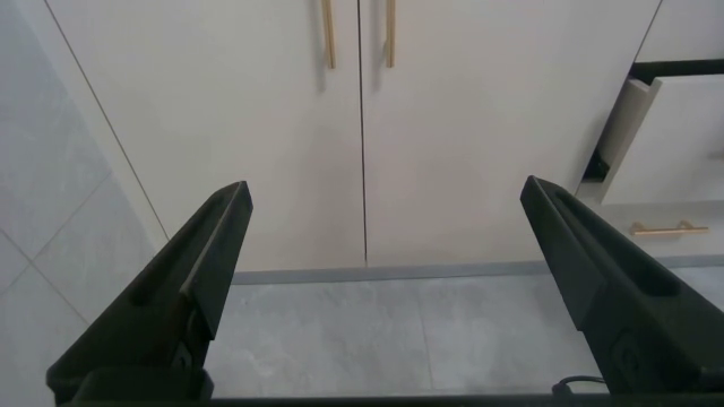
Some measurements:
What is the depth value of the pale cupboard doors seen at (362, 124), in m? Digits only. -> 0.598
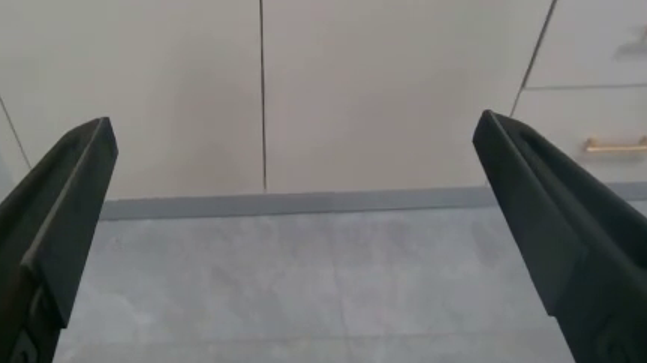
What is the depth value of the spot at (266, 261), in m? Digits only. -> 0.910
